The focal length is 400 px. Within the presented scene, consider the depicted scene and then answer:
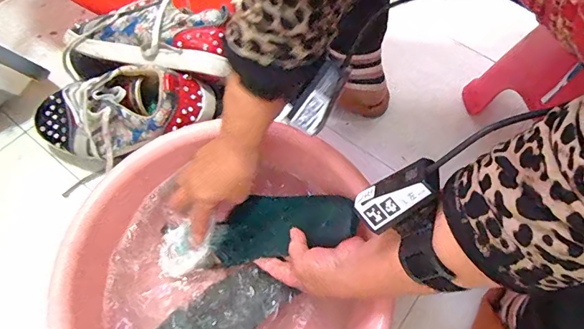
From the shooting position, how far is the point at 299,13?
0.994 ft

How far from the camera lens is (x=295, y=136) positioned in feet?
1.57

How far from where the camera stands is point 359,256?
0.38 meters

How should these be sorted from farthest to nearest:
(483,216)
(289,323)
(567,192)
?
(289,323) → (483,216) → (567,192)

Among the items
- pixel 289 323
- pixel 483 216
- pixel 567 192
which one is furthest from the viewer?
pixel 289 323

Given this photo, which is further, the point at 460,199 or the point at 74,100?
the point at 74,100

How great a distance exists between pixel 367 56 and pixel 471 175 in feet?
1.08

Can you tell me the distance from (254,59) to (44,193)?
42.9cm

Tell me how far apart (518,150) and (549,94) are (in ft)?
0.94

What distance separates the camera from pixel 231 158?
0.41 metres

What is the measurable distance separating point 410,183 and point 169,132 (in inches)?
12.89

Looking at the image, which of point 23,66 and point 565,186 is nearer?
point 565,186

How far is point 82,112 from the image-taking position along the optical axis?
0.53 meters

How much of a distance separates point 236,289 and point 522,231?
329 millimetres

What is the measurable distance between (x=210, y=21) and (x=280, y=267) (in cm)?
30.4

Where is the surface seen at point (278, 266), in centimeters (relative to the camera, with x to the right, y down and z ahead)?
(-1.5, 11.8, 46.8)

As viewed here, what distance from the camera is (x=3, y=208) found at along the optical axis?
583 millimetres

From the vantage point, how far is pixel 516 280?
24.1 cm

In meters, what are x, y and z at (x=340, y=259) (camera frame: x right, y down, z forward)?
(0.047, 0.093, 0.394)

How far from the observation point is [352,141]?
0.66 metres

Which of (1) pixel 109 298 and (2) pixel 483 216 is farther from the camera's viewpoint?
(1) pixel 109 298

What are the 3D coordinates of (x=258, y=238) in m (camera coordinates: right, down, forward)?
(-0.039, 0.087, 0.484)

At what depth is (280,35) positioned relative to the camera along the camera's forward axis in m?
0.31
